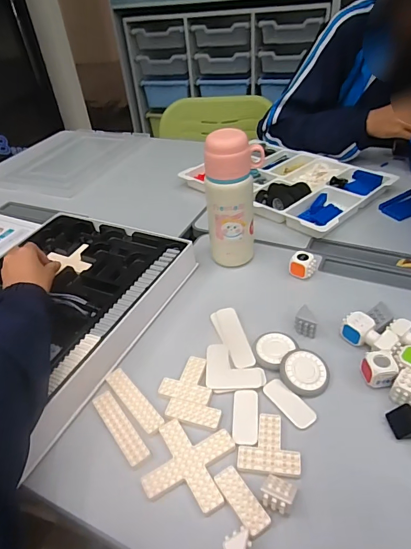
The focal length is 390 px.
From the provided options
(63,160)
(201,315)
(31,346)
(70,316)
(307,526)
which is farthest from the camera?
(63,160)

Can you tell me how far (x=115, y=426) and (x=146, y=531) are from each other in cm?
11.5

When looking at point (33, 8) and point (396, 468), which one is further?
point (33, 8)

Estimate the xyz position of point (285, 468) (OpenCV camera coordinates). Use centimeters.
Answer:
(8.1, 19.6, 38.9)

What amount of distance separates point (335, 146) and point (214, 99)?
524 millimetres

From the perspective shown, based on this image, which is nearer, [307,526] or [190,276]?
[307,526]

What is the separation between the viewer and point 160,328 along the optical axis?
556 mm

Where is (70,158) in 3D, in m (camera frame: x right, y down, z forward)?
(-0.372, -0.319, 1.079)

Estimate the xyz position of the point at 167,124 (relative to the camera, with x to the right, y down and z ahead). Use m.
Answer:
(-0.131, -0.506, 1.340)

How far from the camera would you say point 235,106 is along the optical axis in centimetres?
126.9

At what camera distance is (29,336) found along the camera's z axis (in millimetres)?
416

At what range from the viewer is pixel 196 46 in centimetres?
220.6

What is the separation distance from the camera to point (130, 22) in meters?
2.243

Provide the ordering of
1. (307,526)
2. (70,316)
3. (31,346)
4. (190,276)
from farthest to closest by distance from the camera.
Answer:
(190,276) > (70,316) > (31,346) > (307,526)

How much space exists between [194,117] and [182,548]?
1241mm

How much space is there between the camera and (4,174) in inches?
40.82

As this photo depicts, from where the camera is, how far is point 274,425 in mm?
426

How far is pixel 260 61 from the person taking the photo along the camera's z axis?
2.135 meters

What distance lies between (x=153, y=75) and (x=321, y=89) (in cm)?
173.8

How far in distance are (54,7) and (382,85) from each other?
5.521 feet

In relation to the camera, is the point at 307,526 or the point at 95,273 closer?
the point at 307,526

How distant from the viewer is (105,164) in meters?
1.018

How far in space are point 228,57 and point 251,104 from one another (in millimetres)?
1126
